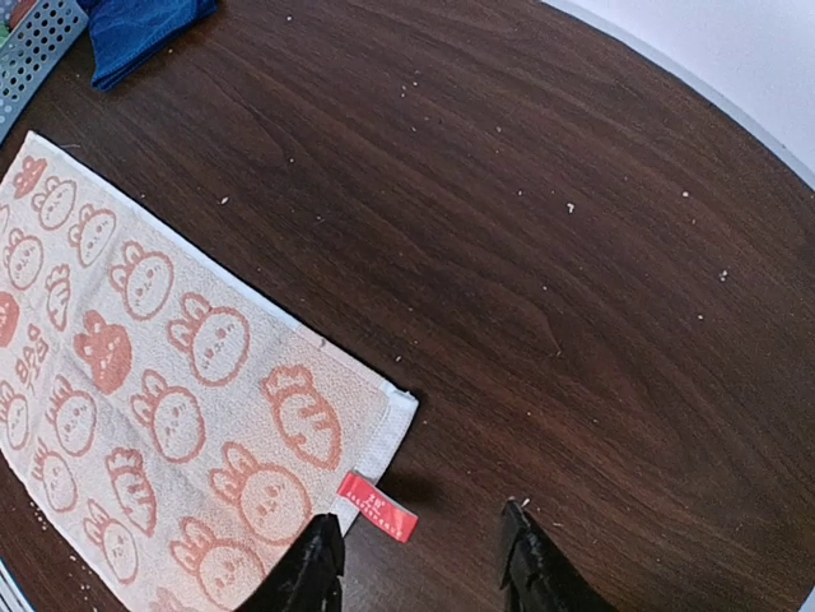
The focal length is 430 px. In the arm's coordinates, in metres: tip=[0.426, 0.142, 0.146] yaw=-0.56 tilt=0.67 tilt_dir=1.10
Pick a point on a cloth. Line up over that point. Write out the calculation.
Cloth: at (182, 423)
Spot straight below the gripper: (438, 467)
Error right in the picture ≈ -0.159 m
Error up in the picture ≈ 0.020 m
Picture right, in the arm's axes = (cos(yaw), sin(yaw)) = (cos(-0.56), sin(-0.56)) = (0.847, -0.531)
Picture up, in the arm's axes = (-sin(yaw), cos(yaw)) = (0.531, 0.847)
Move = error right · picture right + error up · picture up = -0.159 · (0.847, -0.531) + 0.020 · (0.531, 0.847) = (-0.124, 0.101) m
Goal = tip + move = (0.426, 0.142) + (-0.124, 0.101) = (0.302, 0.243) m
Length of the move = √((-0.124)² + 0.101²) = 0.160 m
Lined up to begin with (within 0.02 m)? 0.160 ≥ 0.02, so no
